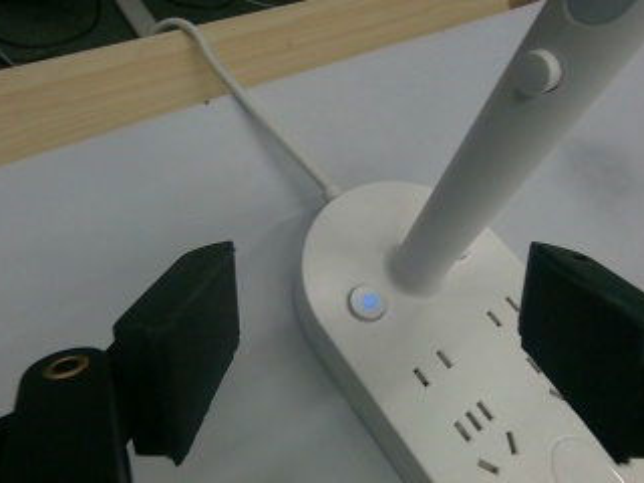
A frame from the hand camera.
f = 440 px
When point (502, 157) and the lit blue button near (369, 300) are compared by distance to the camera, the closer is point (502, 157).
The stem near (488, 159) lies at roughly 0.118 m from the camera.
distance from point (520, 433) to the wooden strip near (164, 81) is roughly 0.285 m
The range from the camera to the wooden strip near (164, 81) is 0.292 m.
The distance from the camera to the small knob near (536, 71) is 0.092 m.
